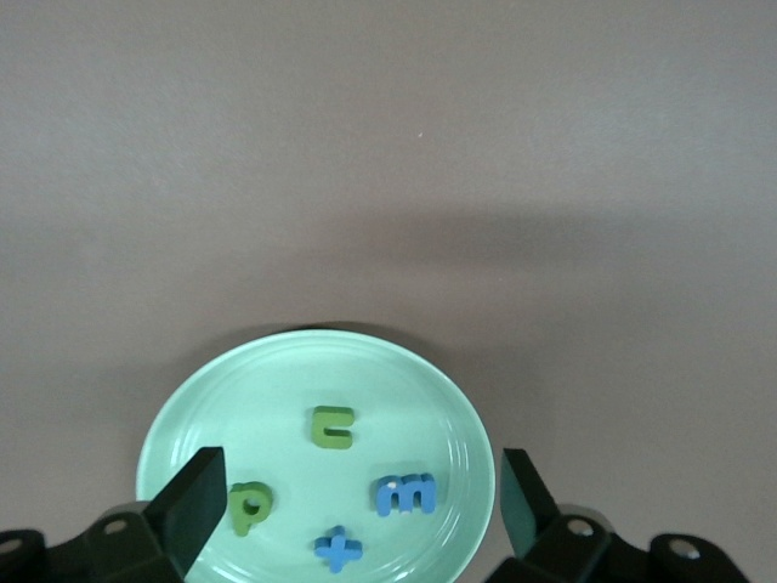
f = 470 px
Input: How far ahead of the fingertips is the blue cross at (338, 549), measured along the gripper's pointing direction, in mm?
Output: That'd be 115 mm.
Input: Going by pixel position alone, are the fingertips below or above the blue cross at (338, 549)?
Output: The fingertips appear above the blue cross at (338, 549) in the camera image.
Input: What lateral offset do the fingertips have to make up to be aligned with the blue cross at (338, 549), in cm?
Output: Maybe 2.3 cm left.
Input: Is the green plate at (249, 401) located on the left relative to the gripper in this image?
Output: Yes
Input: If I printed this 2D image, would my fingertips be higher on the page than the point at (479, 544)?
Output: Yes.
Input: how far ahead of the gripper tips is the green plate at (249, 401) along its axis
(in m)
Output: About 0.104 m.
